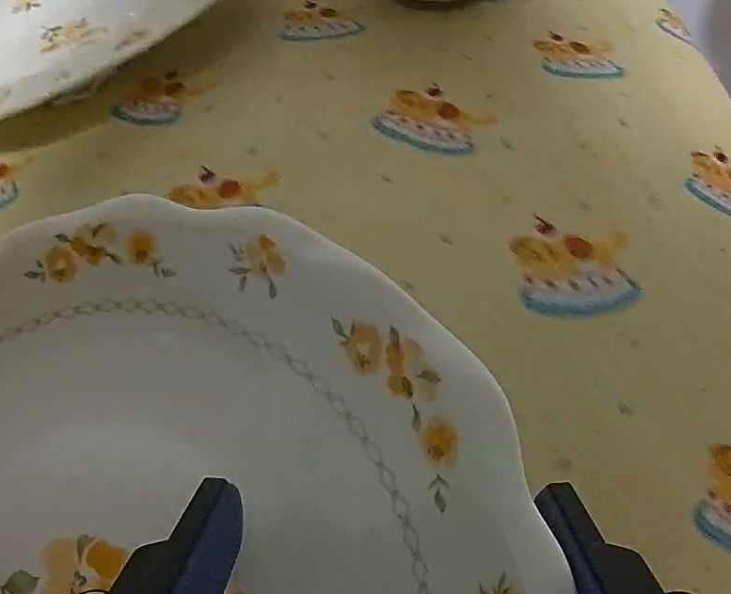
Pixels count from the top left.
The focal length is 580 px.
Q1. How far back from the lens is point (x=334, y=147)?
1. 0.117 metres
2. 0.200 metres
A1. 2. 0.200 metres

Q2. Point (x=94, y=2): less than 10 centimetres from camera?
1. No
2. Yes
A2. 1. No

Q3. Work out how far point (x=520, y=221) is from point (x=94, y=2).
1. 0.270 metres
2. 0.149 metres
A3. 1. 0.270 metres

